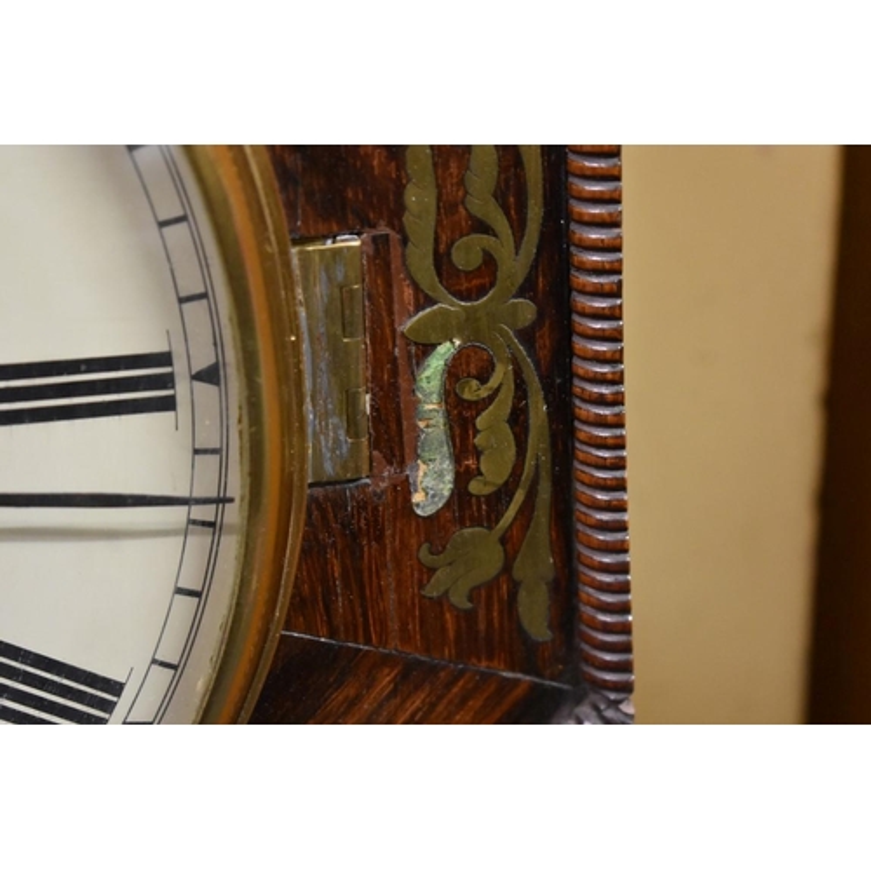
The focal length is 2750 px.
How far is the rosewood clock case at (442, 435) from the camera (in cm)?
46.6
